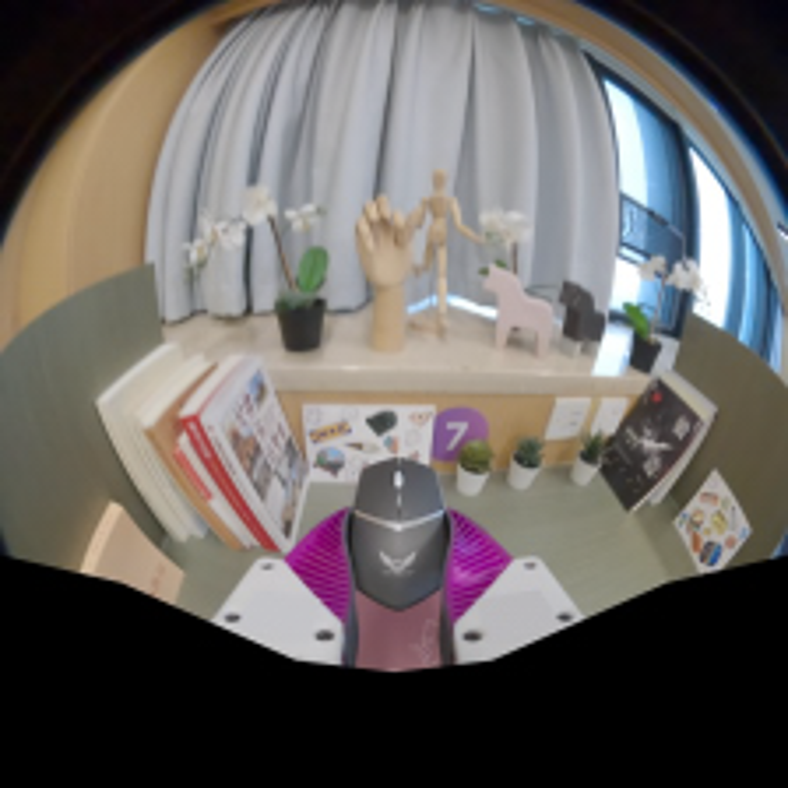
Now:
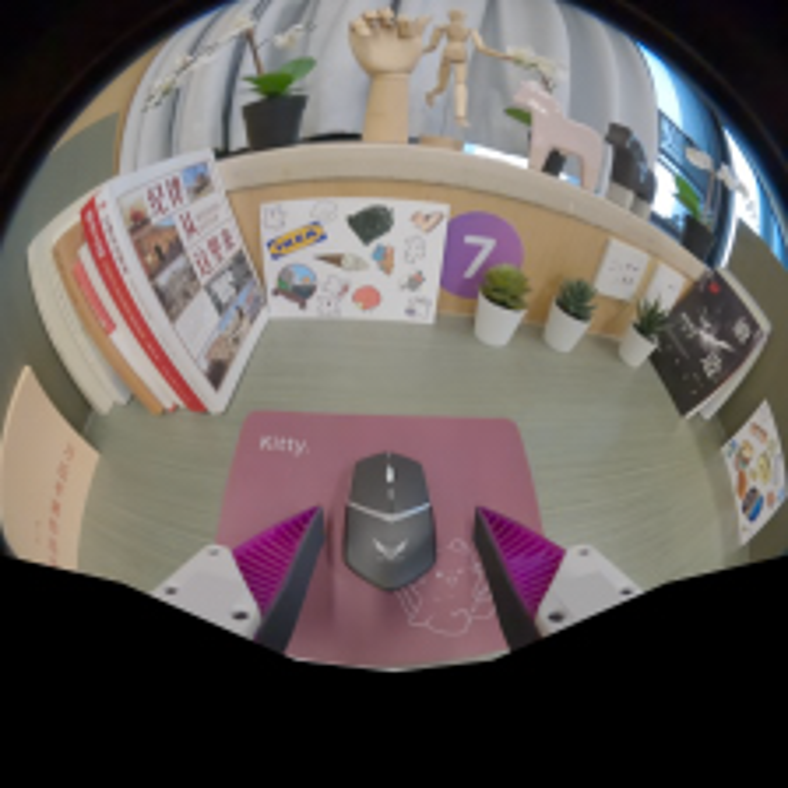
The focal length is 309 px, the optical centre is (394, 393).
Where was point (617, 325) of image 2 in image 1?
[569, 454]
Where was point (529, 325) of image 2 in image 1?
[497, 472]
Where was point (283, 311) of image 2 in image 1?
[320, 477]
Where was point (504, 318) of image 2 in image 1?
[475, 479]
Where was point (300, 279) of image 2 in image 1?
[333, 457]
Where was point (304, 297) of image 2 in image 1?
[335, 469]
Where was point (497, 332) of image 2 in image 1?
[472, 486]
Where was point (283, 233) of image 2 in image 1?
[320, 427]
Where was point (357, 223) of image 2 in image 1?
[372, 422]
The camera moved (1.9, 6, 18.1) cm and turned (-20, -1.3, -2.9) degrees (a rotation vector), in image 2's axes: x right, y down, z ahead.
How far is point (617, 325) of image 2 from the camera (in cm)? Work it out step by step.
Same point in image 1: (569, 454)
Lens distortion: too large to triangulate
Depth ≈ 40.1 cm
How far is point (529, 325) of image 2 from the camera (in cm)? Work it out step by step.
Same point in image 1: (497, 472)
Lens distortion: too large to triangulate
Depth ≈ 40.7 cm
